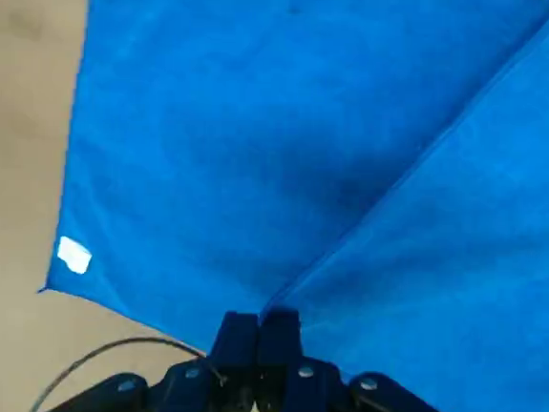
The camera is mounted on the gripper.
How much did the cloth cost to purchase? The price of the cloth cannot be determined from the photo.
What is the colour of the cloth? Bright blue
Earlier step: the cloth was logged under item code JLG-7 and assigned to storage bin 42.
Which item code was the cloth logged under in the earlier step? The cloth was logged under item code JLG-7.
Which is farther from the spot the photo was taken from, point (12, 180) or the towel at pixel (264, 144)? Point (12, 180)
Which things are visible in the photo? The photo shows a piece of cloth with a small white patch near one corner, a black gripper, a thin dark cable and a pale surface beneath them.
